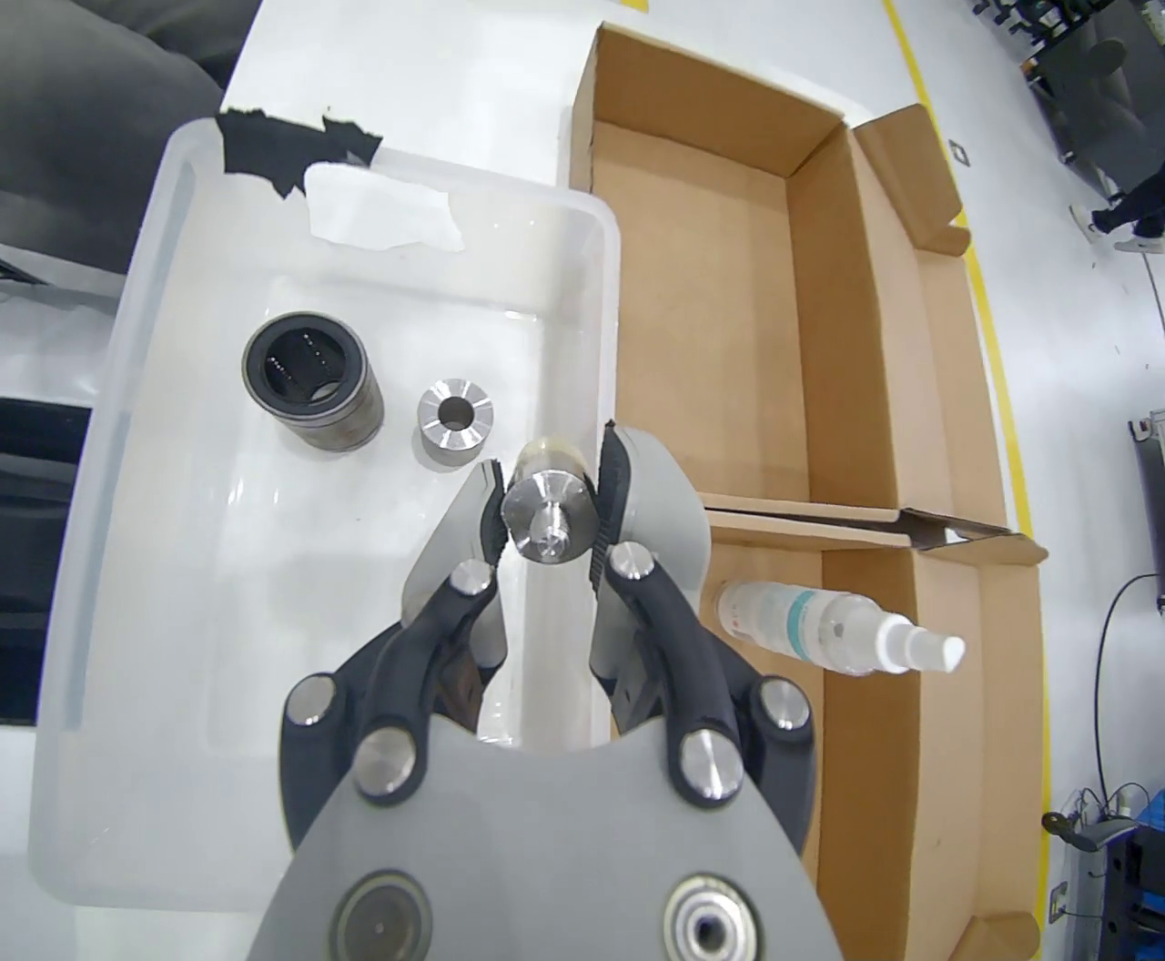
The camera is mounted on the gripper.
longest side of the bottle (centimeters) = 13
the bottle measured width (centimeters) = 4
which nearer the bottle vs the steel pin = steel pin
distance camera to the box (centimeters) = 25
